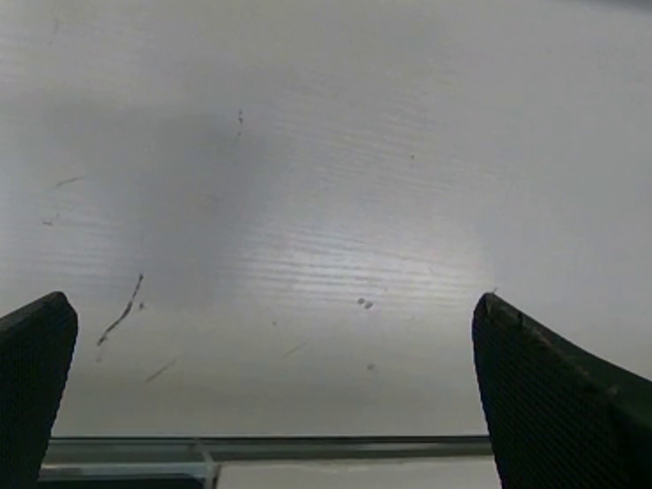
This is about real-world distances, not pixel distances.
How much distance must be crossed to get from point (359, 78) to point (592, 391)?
245 millimetres

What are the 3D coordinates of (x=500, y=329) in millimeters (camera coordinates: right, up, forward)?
(31, -15, 127)

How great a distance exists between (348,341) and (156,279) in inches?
4.34

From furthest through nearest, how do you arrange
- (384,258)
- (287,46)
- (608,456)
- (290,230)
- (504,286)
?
(504,286) → (384,258) → (290,230) → (287,46) → (608,456)

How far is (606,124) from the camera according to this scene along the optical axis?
1.240 ft

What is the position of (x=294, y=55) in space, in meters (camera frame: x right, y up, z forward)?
(-0.014, 0.083, 0.303)

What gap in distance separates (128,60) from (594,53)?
0.234 meters

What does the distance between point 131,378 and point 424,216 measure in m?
0.167

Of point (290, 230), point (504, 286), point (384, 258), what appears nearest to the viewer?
point (290, 230)

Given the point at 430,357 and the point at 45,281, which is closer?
the point at 45,281

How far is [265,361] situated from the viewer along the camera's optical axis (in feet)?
1.175

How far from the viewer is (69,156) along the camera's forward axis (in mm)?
286

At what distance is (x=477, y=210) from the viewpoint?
36.9cm

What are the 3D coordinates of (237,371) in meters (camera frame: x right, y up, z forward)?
(-0.045, -0.065, 0.355)

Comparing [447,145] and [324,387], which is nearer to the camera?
[447,145]

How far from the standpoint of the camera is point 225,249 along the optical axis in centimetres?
32.6

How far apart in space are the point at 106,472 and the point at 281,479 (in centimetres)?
9.5

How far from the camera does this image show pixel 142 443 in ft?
1.154

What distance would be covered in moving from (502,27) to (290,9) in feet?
0.352

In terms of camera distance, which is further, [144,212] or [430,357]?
[430,357]

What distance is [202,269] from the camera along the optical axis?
0.326 metres

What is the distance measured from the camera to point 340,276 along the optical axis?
0.355m

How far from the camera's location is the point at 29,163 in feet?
0.921
